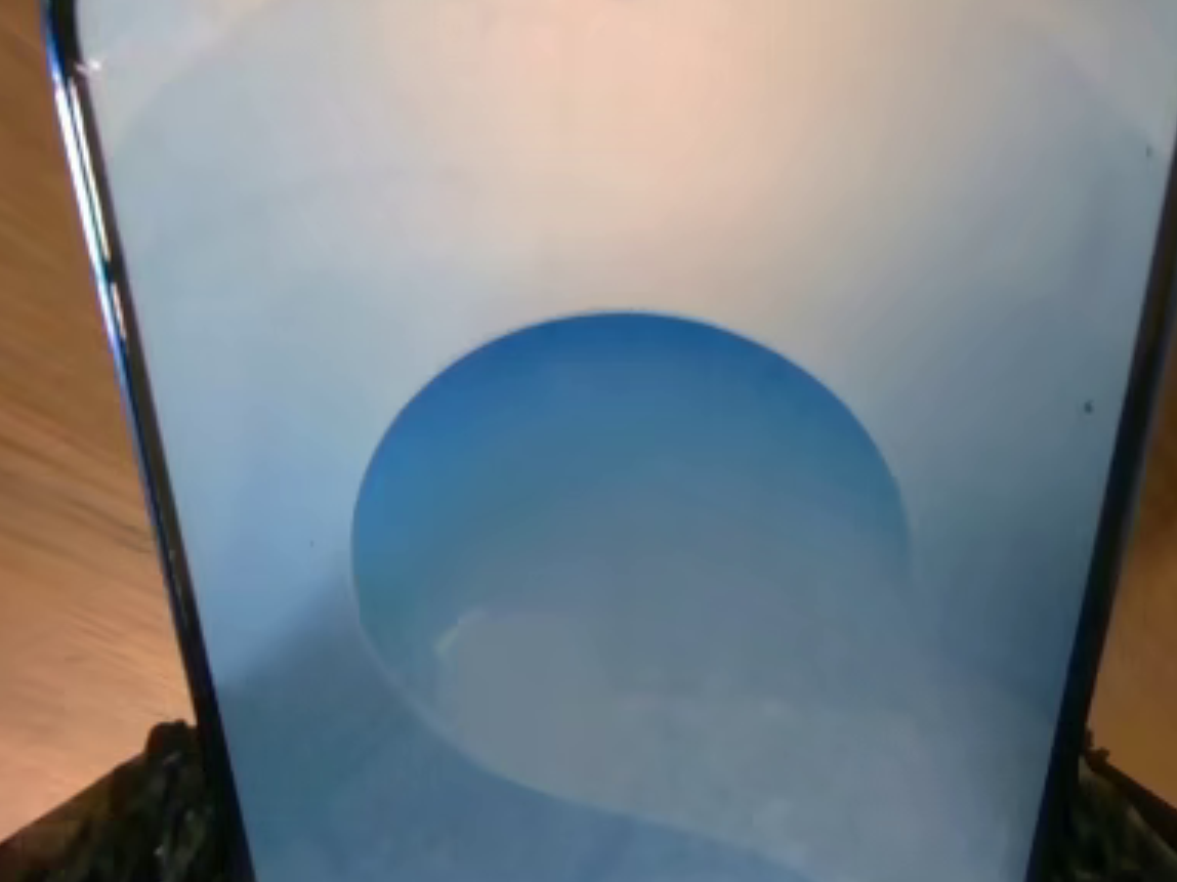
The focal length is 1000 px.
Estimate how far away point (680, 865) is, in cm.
9.1
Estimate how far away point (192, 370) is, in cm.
7.4
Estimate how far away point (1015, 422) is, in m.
0.073
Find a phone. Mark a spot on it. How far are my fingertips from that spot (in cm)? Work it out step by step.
Where the fingertips would meet: pixel (646, 795), depth ≈ 9.5 cm
Phone: pixel (637, 210), depth ≈ 6.8 cm
Ahead = object depth − fingertip depth = 6.8 − 9.5 = -2.7 cm
Right of the fingertips ≈ 0.0 cm
Down from the fingertips ≈ -5.0 cm
Distance = √(ahead² + right² + down²) = √((-2.7)² + 0.0² + (-5.0)²) = 5.7 cm
